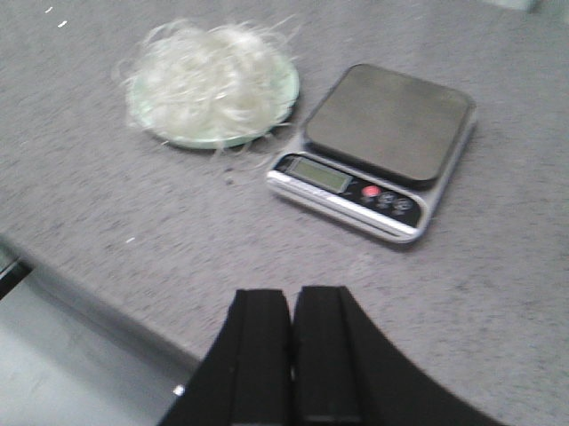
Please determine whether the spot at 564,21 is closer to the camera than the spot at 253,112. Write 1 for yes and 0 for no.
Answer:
0
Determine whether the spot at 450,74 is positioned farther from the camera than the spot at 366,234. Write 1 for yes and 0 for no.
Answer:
1
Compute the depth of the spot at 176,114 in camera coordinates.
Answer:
16.7 inches or so.
